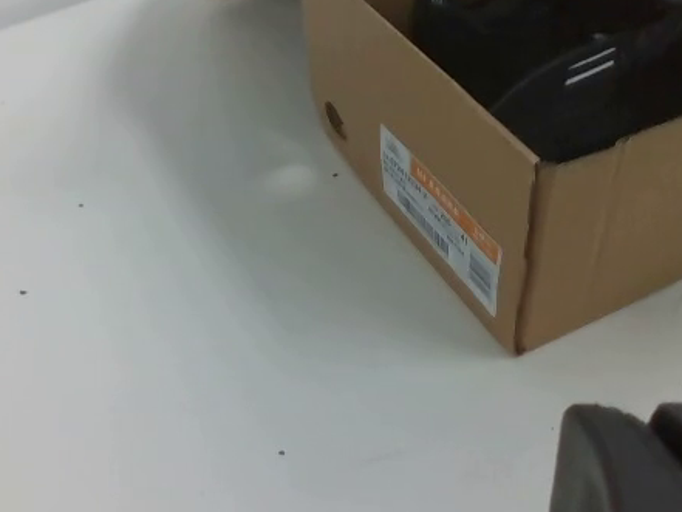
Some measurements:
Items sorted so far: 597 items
<question>What is the Euclidean distance between the spot at pixel 415,221 and the box at pixel 452,187?</question>
<answer>0.065 metres</answer>
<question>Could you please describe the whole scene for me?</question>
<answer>An open brown cardboard box sits on a plain white surface, with something black inside it. The box has a white and orange label on its side, and a few small dark specks are scattered over the surface. Part of a dark gripper shows at the bottom right corner.</answer>
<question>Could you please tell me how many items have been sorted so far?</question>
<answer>597 items</answer>
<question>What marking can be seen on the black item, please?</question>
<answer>Two short pale stripes</answer>
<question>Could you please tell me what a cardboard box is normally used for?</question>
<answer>Storing or shipping items</answer>
